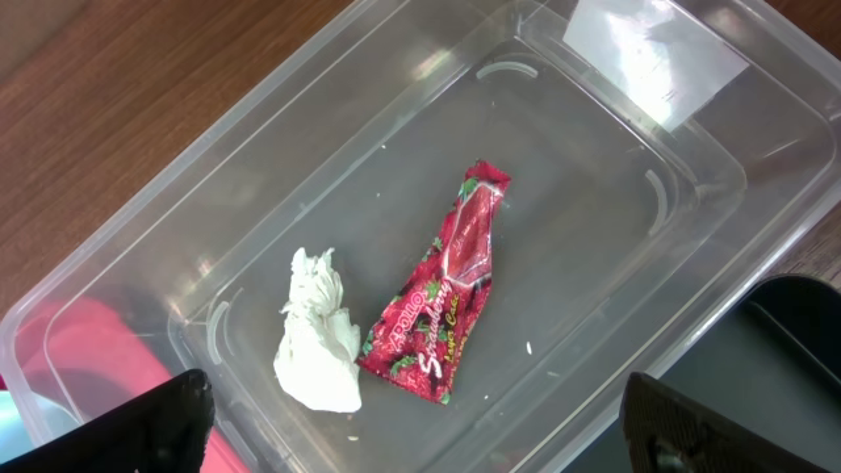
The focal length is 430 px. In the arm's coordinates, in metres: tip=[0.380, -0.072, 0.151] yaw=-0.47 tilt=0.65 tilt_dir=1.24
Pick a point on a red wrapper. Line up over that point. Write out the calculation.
Red wrapper: at (440, 309)
Going straight down, the gripper lands at: (446, 352)
Error right in the picture ~ -0.003 m
Error up in the picture ~ 0.023 m
Picture right, in the arm's axes = (cos(yaw), sin(yaw)) = (cos(-0.47), sin(-0.47)) = (0.892, -0.453)
Picture up, in the arm's axes = (-sin(yaw), cos(yaw)) = (0.453, 0.892)
Move = error right * picture right + error up * picture up = -0.003 * (0.892, -0.453) + 0.023 * (0.453, 0.892) = (0.008, 0.022) m
New position = tip + move = (0.380, -0.072) + (0.008, 0.022) = (0.388, -0.050) m
Distance to move = sqrt(0.008**2 + 0.022**2) = 0.023 m
Lined up to begin with (within 0.02 m)? 0.023 >= 0.02, so no
